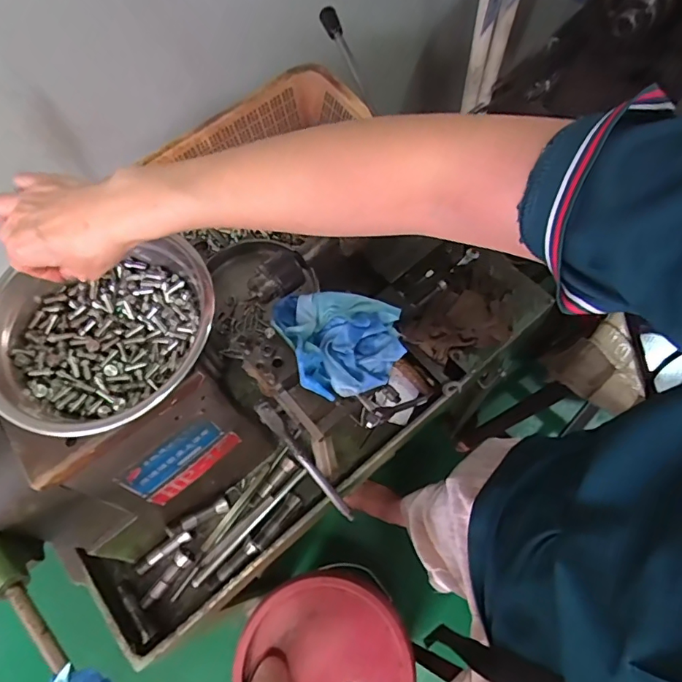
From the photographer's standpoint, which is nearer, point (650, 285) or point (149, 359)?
point (650, 285)

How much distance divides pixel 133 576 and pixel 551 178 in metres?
0.641

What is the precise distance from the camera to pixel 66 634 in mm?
1131

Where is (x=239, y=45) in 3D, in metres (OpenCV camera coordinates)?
(-0.278, -0.811, 1.319)

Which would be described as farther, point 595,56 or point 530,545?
point 595,56

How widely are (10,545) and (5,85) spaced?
0.533 meters

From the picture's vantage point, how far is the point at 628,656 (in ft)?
0.776

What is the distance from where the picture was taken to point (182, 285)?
394 mm

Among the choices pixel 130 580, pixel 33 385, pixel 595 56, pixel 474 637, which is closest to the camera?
pixel 33 385

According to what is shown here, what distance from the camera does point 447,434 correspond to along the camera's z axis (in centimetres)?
130.5

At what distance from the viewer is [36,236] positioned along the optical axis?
0.320 meters

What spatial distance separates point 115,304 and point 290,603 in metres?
0.680

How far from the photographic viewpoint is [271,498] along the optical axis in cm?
61.6

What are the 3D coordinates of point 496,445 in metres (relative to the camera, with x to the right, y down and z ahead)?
(0.189, 0.127, 0.582)

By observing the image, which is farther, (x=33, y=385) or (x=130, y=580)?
(x=130, y=580)

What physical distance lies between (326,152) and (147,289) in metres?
0.214

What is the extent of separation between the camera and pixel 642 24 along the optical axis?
59.4cm

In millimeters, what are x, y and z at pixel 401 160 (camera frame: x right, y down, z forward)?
(33, -100, 265)

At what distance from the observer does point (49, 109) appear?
640 millimetres

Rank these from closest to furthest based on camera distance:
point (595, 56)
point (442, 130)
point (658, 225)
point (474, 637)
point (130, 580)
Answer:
1. point (658, 225)
2. point (442, 130)
3. point (474, 637)
4. point (130, 580)
5. point (595, 56)

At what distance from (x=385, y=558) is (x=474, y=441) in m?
0.364

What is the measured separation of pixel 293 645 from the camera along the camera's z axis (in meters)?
0.839

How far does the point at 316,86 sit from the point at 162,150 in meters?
0.254
